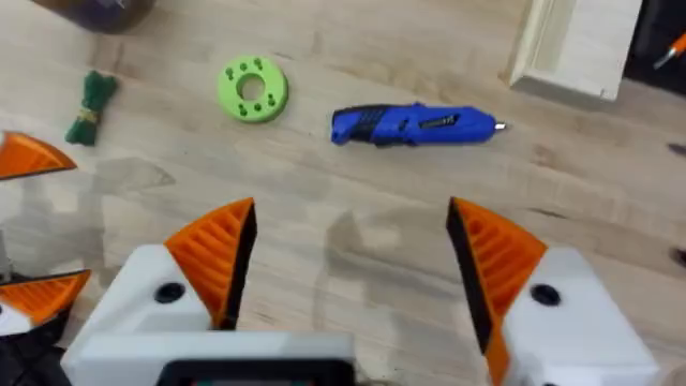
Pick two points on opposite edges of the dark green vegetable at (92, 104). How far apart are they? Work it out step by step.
Physical size ≈ 9.5 cm
Edge pixels: (80, 143), (103, 74)
Size in the image = √((103 − 80)² + (143 − 74)²) = 73 px
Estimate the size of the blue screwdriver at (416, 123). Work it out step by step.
Physical size ≈ 20.1 cm
Edge pixels: (331, 126), (496, 122)
Size in the image = √((496 − 331)² + (126 − 122)²) = 165 px
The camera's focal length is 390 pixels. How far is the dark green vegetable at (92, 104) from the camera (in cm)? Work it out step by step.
Depth = focal length × physical size ÷ size in the image = 390 × 9.5 ÷ 73 = 50.8 cm
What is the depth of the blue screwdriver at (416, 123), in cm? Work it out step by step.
Depth = focal length × physical size ÷ size in the image = 390 × 20.1 ÷ 165 = 47.5 cm
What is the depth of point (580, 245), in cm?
50.2
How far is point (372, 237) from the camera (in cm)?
50.7
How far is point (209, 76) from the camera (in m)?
0.528
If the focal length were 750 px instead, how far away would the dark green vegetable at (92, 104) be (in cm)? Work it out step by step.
Depth = focal length × physical size ÷ size in the image = 750 × 9.5 ÷ 73 = 97.6 cm
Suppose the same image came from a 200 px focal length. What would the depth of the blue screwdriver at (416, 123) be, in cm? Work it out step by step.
Depth = focal length × physical size ÷ size in the image = 200 × 20.1 ÷ 165 = 24.4 cm
